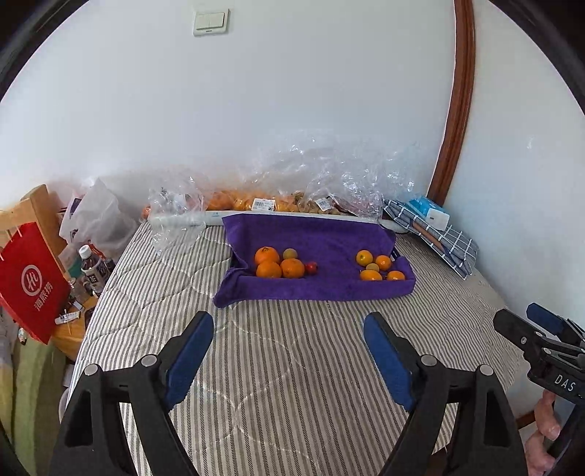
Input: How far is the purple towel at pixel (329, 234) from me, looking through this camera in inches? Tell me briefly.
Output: Depth: 20.0 inches.
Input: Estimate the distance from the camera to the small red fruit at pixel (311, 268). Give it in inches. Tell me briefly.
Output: Depth: 15.4 inches.
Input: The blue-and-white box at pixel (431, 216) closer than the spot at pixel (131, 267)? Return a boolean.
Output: False
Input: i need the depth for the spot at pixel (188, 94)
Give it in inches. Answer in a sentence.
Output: The camera is 17.1 inches from the spot at pixel (188, 94).
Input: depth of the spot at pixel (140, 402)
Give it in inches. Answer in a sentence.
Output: The spot at pixel (140, 402) sits about 2.0 inches away.
